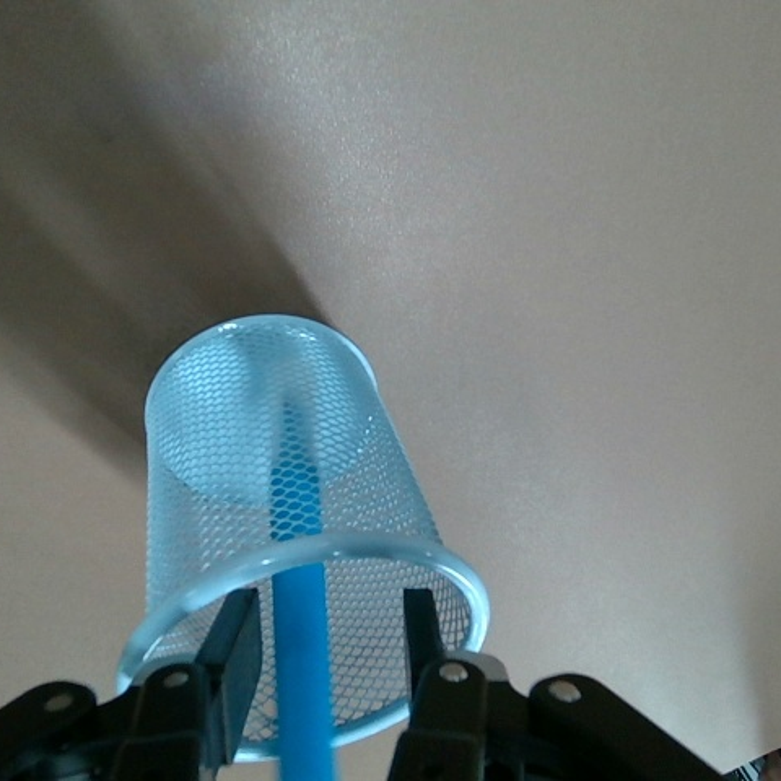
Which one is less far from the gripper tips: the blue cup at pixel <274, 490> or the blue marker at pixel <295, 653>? the blue marker
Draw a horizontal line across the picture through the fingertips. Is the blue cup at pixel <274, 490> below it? no
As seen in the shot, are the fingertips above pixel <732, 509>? no
